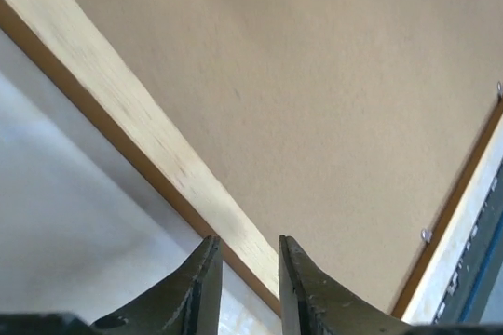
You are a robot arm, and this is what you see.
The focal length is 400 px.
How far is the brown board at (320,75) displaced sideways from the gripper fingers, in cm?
right: 3.5
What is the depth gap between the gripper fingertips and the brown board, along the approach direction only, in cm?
9.1
